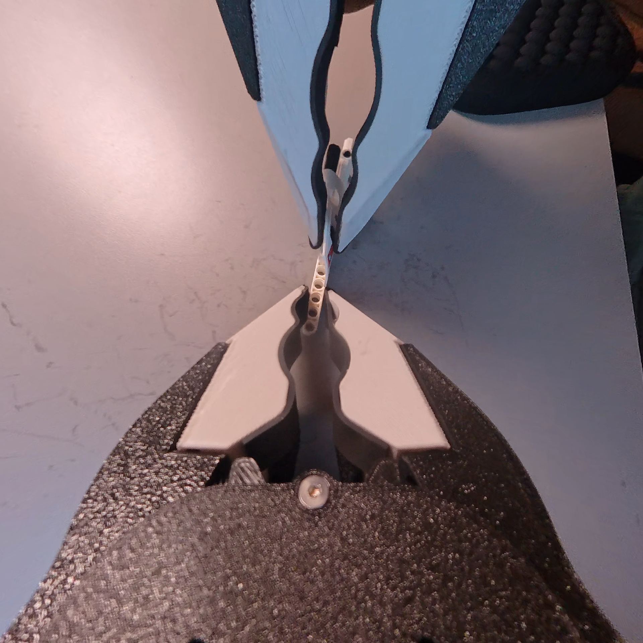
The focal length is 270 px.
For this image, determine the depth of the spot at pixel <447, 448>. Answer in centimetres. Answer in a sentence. The photo places the spot at pixel <447, 448> at a depth of 6.4 centimetres.
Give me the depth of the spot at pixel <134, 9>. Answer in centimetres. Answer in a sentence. The spot at pixel <134, 9> lies at roughly 18.1 centimetres from the camera.
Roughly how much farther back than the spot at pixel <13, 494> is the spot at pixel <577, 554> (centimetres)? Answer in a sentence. The distance from the camera to the spot at pixel <577, 554> minus the distance to the spot at pixel <13, 494> comes out to 2.3 centimetres.
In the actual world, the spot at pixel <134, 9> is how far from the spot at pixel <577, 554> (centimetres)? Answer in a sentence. The estimated distance from the spot at pixel <577, 554> to the spot at pixel <134, 9> is 42.0 centimetres.
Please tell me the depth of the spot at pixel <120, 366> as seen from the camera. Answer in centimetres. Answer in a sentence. From where the picture was taken, the spot at pixel <120, 366> is about 13.3 centimetres away.
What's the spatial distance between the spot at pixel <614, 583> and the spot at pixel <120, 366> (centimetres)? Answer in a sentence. The Euclidean distance from the spot at pixel <614, 583> to the spot at pixel <120, 366> measures 27.3 centimetres.
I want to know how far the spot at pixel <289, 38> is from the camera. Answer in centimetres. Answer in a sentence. The spot at pixel <289, 38> is at a depth of 8.4 centimetres.
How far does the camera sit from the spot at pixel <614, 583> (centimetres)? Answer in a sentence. The z-distance from the camera to the spot at pixel <614, 583> is 13.8 centimetres.
